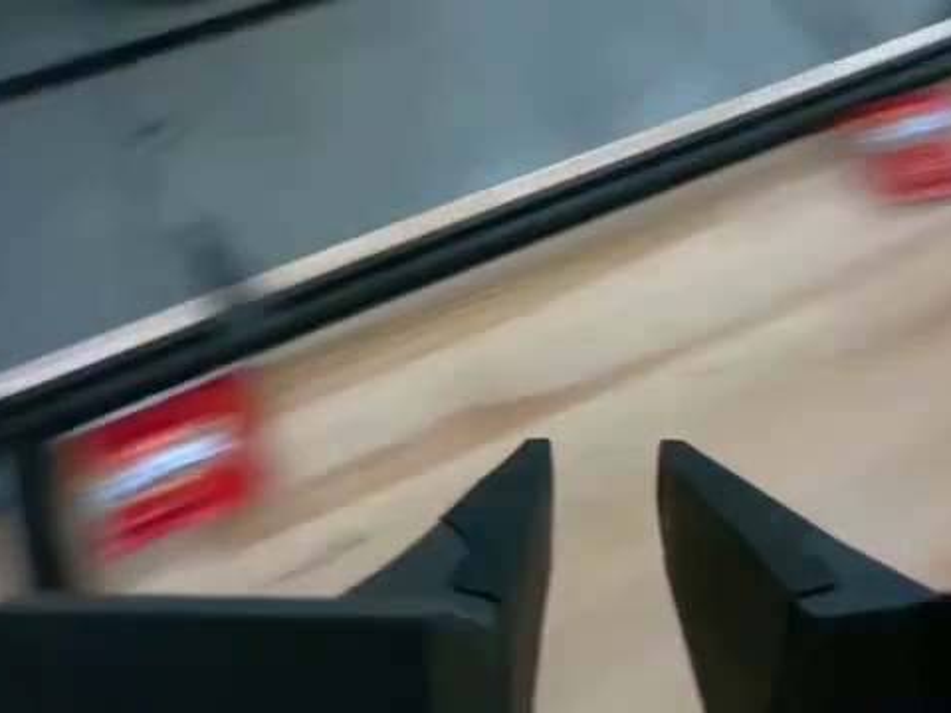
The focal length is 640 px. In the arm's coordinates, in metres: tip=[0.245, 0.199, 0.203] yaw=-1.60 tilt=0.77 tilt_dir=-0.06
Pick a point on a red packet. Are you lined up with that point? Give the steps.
Red packet: pixel (163, 460)
Spot straight below the gripper: (561, 586)
Error right in the picture ≈ -0.195 m
Error up in the picture ≈ 0.055 m
Picture right, in the arm's axes = (cos(yaw), sin(yaw)) = (cos(-1.60), sin(-1.60)) = (-0.029, -1.000)
Picture up, in the arm's axes = (-sin(yaw), cos(yaw)) = (1.000, -0.029)
Move = error right × picture right + error up × picture up = -0.195 × (-0.029, -1.000) + 0.055 × (1.000, -0.029) = (0.061, 0.193) m
Target = tip + move = (0.245, 0.199) + (0.061, 0.193) = (0.306, 0.392) m
Distance to move = √(0.061² + 0.193²) = 0.202 m
Lined up (within 0.02 m)? 0.202 ≥ 0.02, so no
